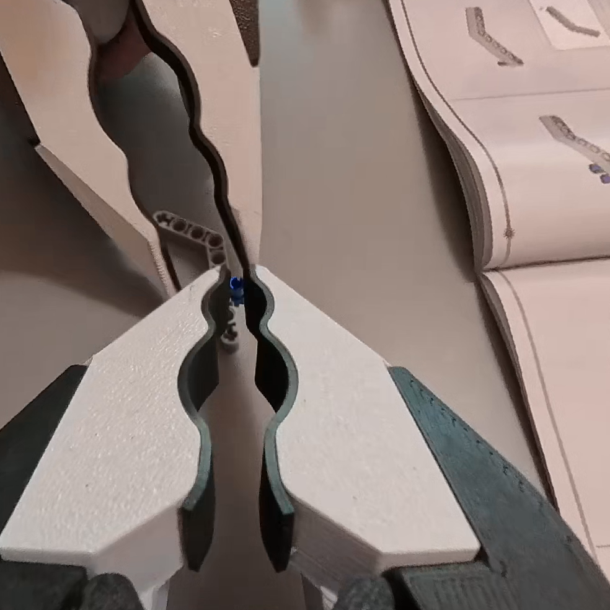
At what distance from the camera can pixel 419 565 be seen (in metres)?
0.065

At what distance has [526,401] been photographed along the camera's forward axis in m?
0.177

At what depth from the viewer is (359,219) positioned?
20.9cm

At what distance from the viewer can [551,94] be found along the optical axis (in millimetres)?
236

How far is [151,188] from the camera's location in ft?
0.684

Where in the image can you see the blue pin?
[236,288]

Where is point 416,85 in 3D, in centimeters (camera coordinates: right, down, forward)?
(4.8, -10.1, 24.2)

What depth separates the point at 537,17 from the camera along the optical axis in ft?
0.888

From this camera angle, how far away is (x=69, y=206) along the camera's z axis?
201 millimetres

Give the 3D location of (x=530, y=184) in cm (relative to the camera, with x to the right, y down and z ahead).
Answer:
(7.7, -4.3, 19.2)

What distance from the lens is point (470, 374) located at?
18.4 cm
